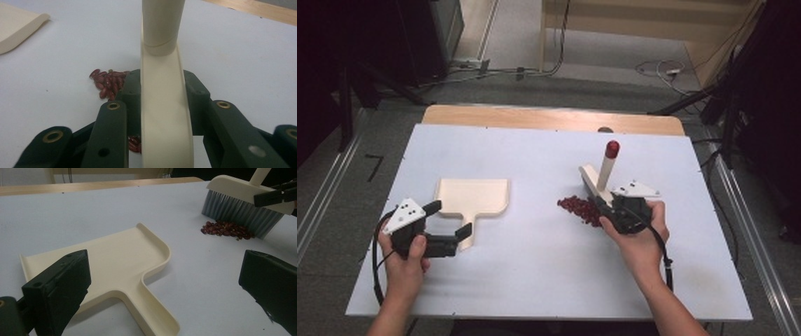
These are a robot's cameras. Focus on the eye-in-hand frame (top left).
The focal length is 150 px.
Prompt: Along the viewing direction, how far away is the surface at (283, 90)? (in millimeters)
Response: 196 mm

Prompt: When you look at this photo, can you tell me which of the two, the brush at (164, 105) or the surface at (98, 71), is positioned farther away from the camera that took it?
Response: the surface at (98, 71)

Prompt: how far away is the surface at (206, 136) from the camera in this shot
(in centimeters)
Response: 7.6 cm

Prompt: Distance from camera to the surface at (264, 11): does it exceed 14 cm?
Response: yes

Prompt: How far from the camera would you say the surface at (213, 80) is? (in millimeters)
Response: 199 mm

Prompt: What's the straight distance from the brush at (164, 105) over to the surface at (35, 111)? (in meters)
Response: 0.159 m

